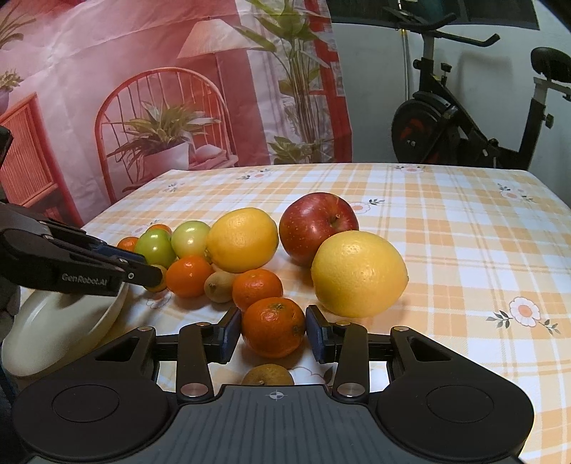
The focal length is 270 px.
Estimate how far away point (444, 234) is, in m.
0.224
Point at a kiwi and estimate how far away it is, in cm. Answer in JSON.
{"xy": [218, 284], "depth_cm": 20.1}
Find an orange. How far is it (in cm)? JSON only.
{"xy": [274, 323], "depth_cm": 13.2}
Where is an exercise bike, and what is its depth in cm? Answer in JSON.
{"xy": [433, 129], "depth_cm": 98.4}
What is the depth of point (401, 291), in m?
0.154
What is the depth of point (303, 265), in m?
0.233
